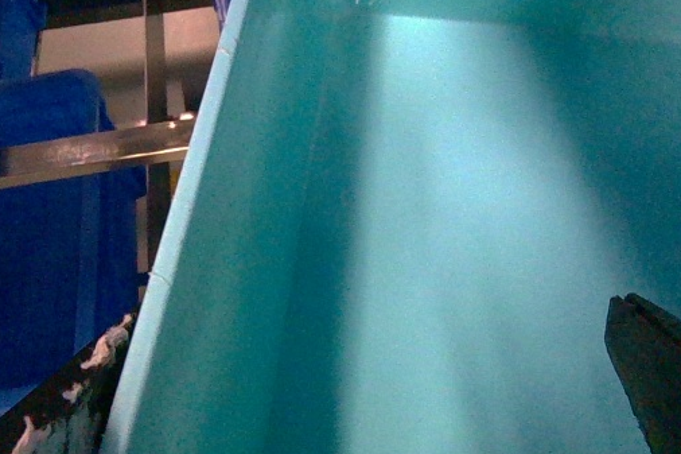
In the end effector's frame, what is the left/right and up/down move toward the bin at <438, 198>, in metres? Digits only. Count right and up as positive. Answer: 0.030, -0.037
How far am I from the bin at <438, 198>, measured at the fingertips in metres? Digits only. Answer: 0.117
